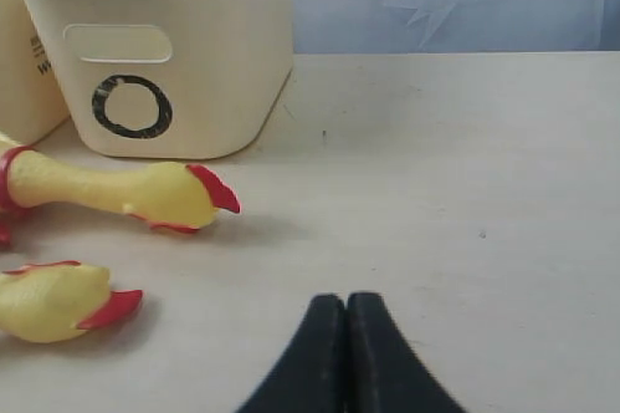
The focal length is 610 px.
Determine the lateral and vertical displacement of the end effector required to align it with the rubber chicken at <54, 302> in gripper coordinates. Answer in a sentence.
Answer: The gripper should go 15.9 cm left and 11.4 cm down.
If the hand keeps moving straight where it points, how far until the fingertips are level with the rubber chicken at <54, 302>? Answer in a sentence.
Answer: I'd say 19.6 cm.
